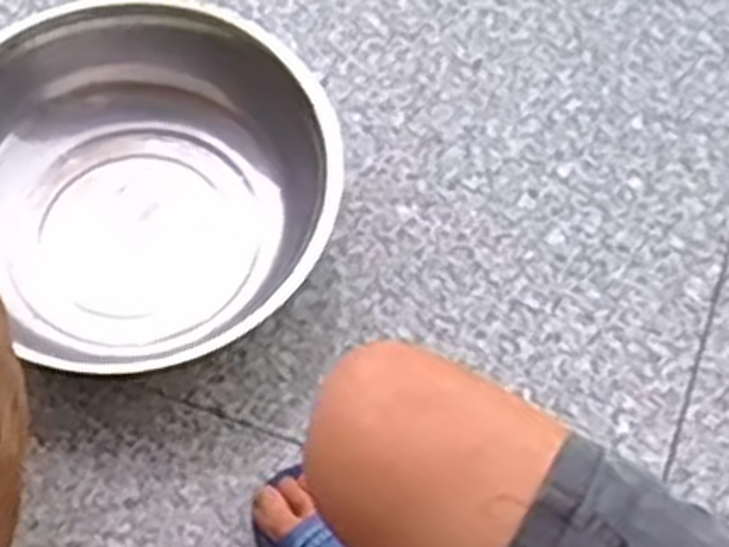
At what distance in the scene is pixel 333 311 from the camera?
1103 millimetres

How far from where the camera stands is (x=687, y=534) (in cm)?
51.3

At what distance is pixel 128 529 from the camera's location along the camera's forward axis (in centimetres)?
99.1

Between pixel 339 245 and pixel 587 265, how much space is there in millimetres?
221

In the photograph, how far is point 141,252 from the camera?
3.697ft

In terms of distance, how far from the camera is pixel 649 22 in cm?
128.5

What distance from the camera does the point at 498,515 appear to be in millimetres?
502

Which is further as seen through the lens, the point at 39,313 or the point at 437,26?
the point at 437,26

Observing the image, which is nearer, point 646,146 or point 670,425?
point 670,425

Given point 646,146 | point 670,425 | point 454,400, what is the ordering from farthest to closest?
point 646,146 → point 670,425 → point 454,400

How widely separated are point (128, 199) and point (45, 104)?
4.79 inches

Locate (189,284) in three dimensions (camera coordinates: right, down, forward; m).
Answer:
(-0.160, 0.010, 1.113)

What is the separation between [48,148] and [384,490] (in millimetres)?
700

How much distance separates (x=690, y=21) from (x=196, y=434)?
2.138ft

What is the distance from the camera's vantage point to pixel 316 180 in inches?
43.16

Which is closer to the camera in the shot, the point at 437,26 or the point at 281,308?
the point at 281,308

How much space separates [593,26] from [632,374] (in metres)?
0.39

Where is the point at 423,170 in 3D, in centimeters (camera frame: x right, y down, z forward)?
(5.4, -9.6, 118.3)

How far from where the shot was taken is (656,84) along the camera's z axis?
1.24 meters

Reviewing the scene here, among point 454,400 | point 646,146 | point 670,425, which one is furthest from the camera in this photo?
point 646,146

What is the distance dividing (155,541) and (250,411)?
137mm

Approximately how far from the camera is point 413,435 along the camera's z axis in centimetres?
51.4

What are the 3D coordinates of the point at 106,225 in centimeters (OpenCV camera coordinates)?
(-24.2, -4.6, 113.6)
